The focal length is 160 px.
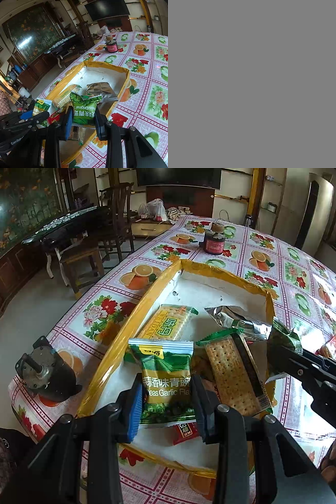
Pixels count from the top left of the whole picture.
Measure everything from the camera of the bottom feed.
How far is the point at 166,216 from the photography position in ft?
5.65

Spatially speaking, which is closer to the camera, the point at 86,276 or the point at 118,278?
the point at 118,278

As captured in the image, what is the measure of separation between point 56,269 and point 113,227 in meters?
1.26

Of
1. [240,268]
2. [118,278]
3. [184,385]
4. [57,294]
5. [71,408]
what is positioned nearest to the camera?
[184,385]

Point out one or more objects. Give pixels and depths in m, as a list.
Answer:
- red sachet [187,430]: 0.136 m
- yellow-green cracker pack [168,323]: 0.201 m
- crumpled silver wrapper [238,320]: 0.185 m
- garlic pea packet [166,375]: 0.109 m
- long cracker sleeve [233,375]: 0.145 m
- tablecloth [106,313]: 0.244 m

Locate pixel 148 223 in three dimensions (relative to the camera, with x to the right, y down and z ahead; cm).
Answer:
(-26.0, -153.7, 177.2)

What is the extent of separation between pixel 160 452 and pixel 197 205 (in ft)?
8.49

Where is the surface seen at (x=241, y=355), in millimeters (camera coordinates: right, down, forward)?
(77, 20, 153)

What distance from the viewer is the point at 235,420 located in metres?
0.07

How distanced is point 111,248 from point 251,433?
87.20 inches

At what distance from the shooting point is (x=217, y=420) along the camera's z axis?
0.232 feet

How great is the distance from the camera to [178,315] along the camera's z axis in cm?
20.9

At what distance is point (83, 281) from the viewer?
4.610 ft

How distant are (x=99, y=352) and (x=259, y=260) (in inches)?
18.18

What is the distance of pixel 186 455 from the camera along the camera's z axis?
134 mm

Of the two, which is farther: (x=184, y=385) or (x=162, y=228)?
(x=162, y=228)

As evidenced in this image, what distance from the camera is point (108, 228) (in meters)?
1.24

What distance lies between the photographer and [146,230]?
186.6 cm
